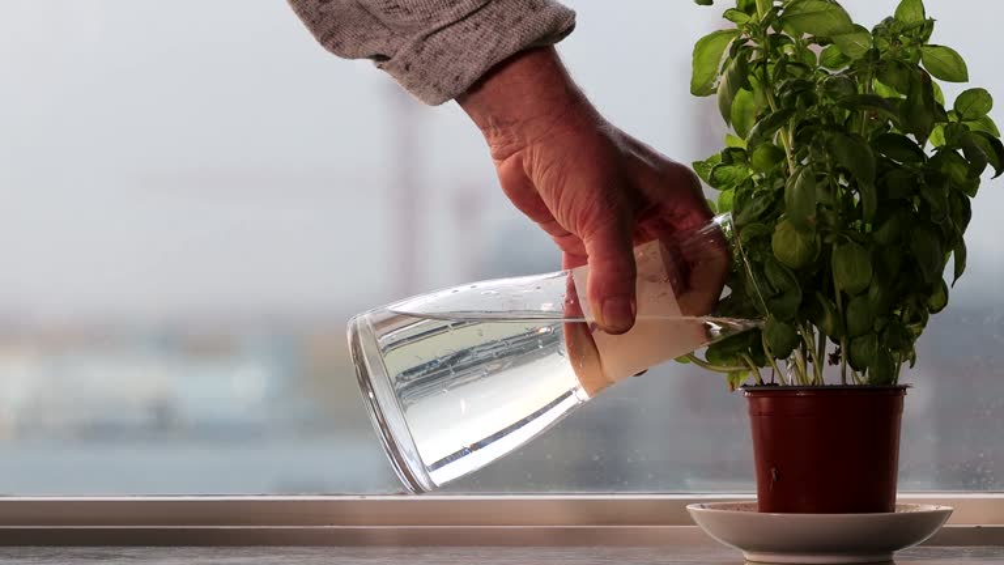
I'd like to know the width of the terracotta flower pot. Answer in meters.
Answer: 0.10
Longest visible extent of the clear glass pitcher in meters?
Answer: 0.26
How wide do my fingers need to spread to hold the clear glass pitcher in meters?
Answer: 0.10
